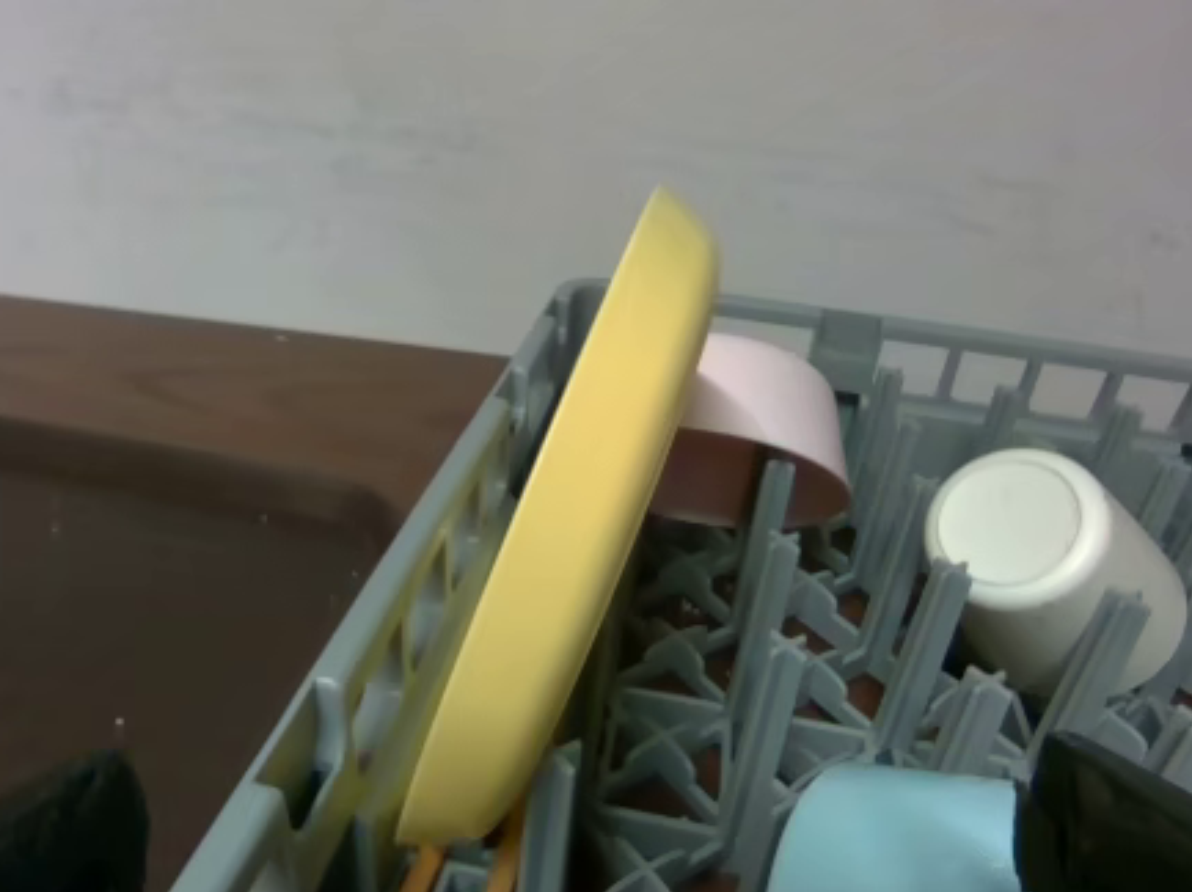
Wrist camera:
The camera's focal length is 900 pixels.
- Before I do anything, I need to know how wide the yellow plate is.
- 2.2 centimeters
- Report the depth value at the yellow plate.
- 16.5 centimeters
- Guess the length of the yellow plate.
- 14.5 centimeters
